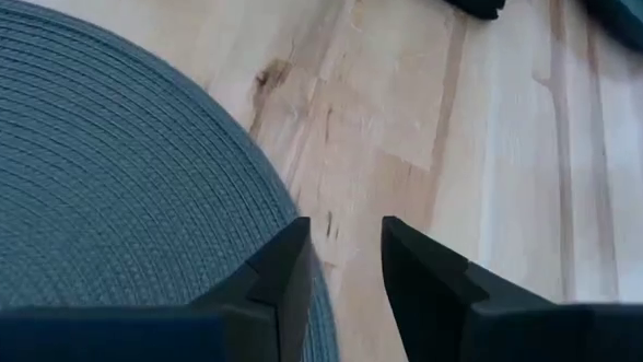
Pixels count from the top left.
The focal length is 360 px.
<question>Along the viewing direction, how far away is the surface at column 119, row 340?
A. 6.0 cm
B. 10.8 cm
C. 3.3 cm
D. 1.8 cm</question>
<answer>C</answer>
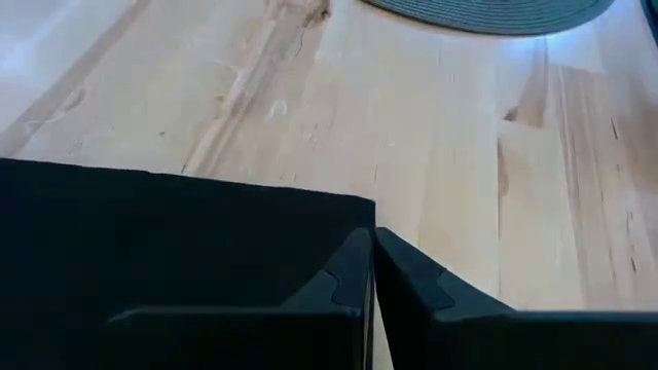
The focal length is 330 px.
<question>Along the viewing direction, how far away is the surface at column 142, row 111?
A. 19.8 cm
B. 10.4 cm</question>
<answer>A</answer>
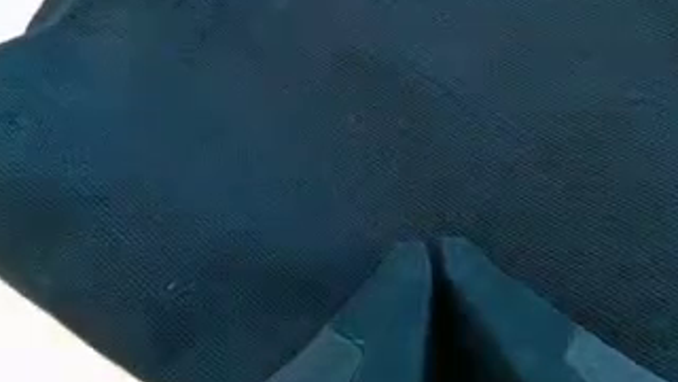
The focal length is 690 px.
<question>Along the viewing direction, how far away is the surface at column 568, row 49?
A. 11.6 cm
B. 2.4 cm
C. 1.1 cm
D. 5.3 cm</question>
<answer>A</answer>
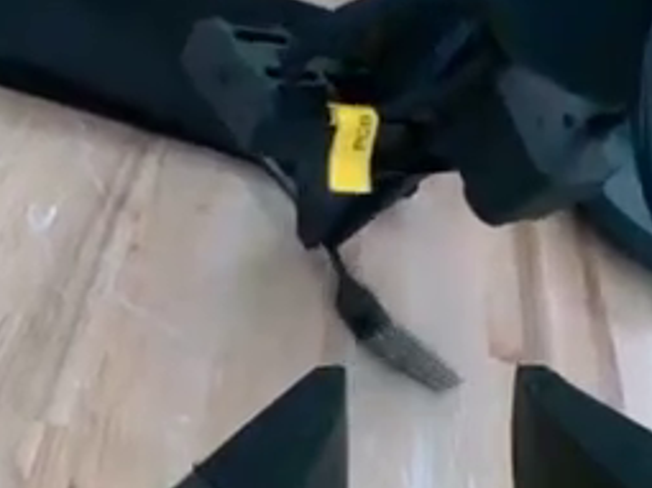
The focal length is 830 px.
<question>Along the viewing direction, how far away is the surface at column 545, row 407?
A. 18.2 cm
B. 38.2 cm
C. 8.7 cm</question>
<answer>C</answer>
